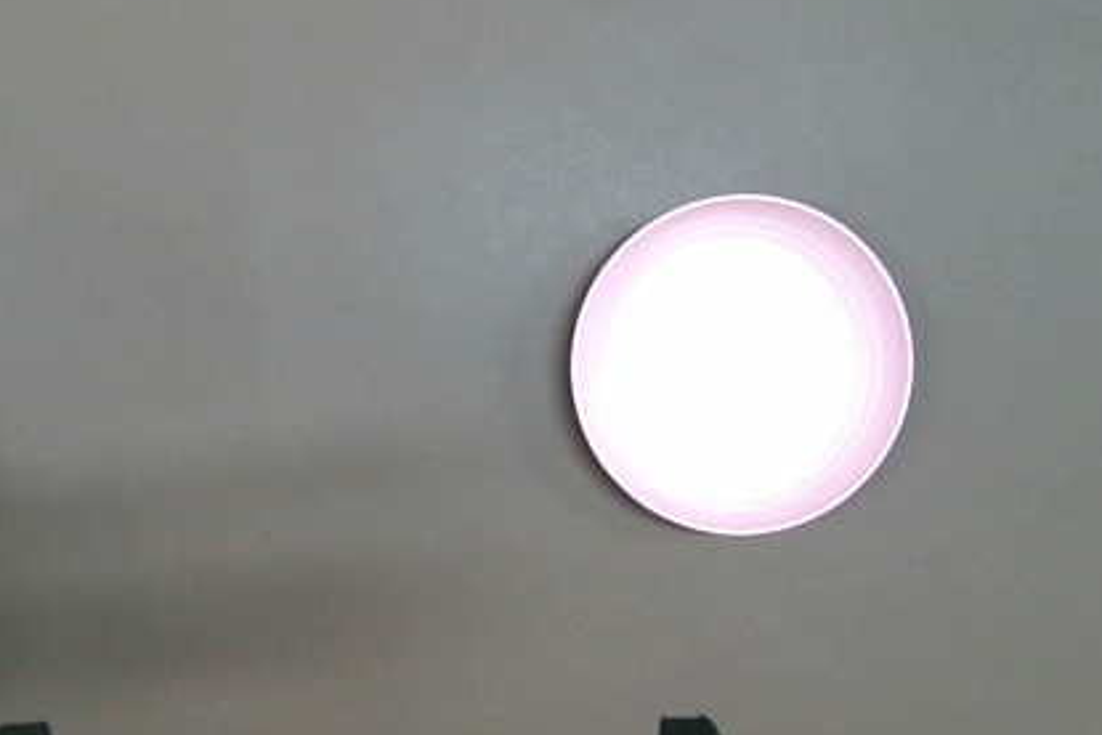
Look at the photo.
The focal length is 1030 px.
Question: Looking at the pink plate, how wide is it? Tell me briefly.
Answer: Close to 20.1 centimetres.

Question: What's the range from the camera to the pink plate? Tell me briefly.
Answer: Maybe 61.2 centimetres.

